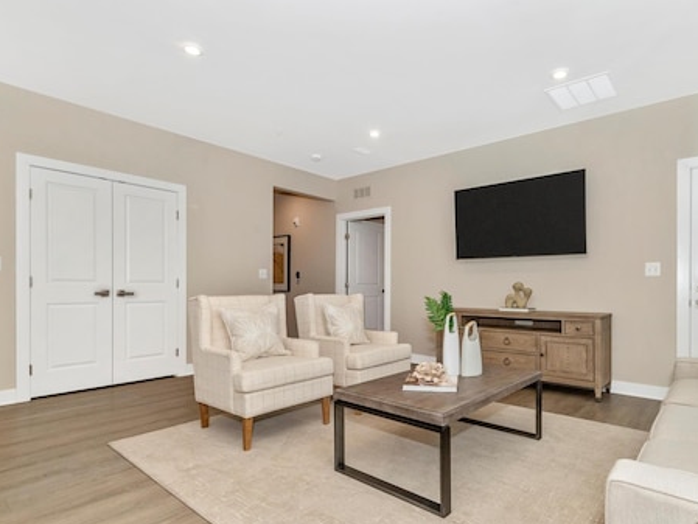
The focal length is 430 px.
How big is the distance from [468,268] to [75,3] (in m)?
3.91

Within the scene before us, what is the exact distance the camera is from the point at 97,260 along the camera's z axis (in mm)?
4211

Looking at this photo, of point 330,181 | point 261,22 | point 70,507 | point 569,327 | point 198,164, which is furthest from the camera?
point 330,181

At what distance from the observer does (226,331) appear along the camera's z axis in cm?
320

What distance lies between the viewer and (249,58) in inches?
125

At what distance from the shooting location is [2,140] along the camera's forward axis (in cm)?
380

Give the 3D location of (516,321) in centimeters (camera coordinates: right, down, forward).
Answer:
(166, 58, 401)

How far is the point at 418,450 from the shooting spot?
2.45 metres

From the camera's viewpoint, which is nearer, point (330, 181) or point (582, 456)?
point (582, 456)

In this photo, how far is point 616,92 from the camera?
334 centimetres

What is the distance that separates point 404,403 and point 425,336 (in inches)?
131

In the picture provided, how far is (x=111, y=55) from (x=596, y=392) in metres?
4.49

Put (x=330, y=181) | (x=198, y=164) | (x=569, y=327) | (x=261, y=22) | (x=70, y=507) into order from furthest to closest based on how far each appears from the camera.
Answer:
(x=330, y=181) > (x=198, y=164) > (x=569, y=327) > (x=261, y=22) > (x=70, y=507)

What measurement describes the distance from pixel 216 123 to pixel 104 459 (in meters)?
3.14

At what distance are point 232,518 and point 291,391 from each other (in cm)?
101

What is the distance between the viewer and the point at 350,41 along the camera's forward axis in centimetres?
286

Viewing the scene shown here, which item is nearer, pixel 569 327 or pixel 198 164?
pixel 569 327

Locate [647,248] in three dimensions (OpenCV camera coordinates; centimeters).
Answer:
(261, -12, 349)

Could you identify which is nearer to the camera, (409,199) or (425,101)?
(425,101)

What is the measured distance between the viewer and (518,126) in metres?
4.18

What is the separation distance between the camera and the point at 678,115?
11.0 ft

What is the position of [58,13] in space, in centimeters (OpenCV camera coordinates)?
(-166, -143, 278)

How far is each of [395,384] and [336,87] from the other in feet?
7.98
